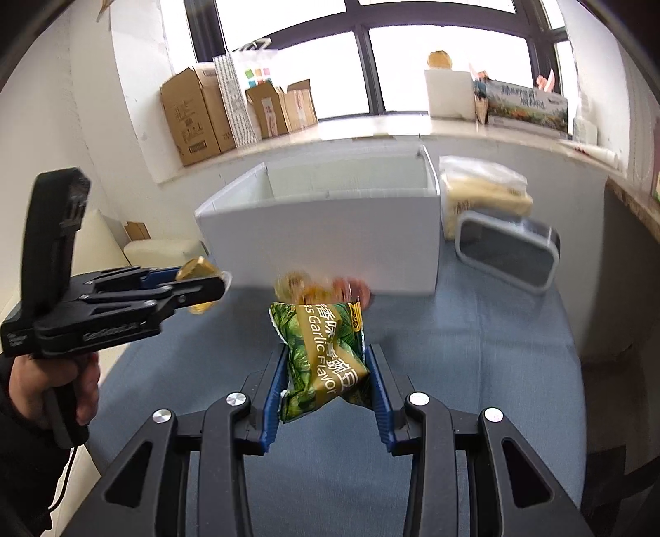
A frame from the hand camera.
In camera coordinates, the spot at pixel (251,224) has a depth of 26.8 cm.
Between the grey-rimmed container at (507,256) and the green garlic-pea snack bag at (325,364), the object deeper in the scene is the grey-rimmed container.
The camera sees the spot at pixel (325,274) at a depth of 28.8 cm.
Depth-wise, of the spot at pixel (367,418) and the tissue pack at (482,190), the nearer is the spot at pixel (367,418).
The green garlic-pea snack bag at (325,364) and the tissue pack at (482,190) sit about 31.8 cm from each other.
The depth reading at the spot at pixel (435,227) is 21.2 cm.
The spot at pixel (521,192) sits 24.9 cm from the camera.
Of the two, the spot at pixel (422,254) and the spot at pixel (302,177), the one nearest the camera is the spot at pixel (422,254).
